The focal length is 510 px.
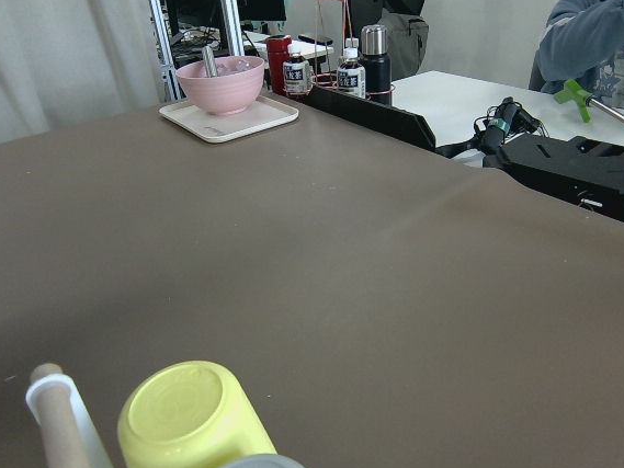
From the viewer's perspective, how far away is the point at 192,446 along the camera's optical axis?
0.214 metres

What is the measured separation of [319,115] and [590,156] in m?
0.543

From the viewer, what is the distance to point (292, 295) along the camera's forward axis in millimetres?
558

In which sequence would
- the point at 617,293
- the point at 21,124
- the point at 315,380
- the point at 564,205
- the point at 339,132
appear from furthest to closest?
1. the point at 21,124
2. the point at 339,132
3. the point at 564,205
4. the point at 617,293
5. the point at 315,380

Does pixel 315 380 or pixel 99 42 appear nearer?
pixel 315 380

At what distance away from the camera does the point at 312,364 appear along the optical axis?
466 millimetres

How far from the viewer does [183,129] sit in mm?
1089

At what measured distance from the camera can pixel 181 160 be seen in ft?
3.076

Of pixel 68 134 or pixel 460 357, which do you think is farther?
pixel 68 134

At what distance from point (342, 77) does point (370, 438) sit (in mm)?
879

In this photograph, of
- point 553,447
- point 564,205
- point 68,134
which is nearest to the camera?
point 553,447

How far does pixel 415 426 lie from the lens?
396 millimetres

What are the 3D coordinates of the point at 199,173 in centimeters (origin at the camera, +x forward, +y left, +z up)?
(87.4, 19.3, 10.3)

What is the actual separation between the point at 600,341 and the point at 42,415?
44.4 centimetres

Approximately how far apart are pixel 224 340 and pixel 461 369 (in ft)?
0.746

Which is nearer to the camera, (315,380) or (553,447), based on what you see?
(553,447)

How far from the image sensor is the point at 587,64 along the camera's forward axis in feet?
4.110

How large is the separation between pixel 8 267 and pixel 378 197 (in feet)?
1.654

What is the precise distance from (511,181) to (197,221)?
1.502 feet

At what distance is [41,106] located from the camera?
166.5 cm

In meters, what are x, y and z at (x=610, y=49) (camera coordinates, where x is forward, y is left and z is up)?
(1.201, -0.718, 0.444)

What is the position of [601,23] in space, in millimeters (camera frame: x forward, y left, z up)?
(1171, -680, 495)

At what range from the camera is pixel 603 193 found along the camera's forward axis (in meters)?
0.658
